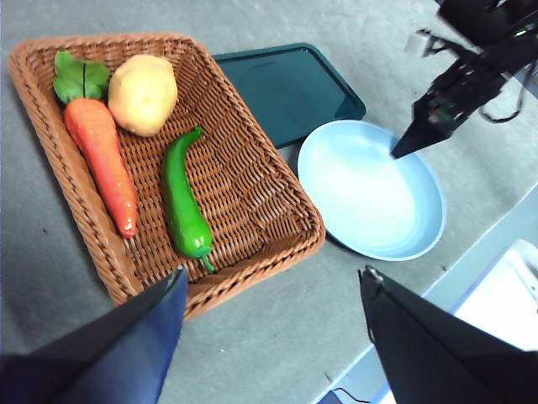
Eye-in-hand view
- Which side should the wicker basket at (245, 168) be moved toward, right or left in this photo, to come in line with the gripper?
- right
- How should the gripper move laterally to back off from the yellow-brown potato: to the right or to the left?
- right
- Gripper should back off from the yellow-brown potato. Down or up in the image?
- down
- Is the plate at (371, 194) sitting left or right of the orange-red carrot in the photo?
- right
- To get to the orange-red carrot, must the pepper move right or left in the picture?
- left
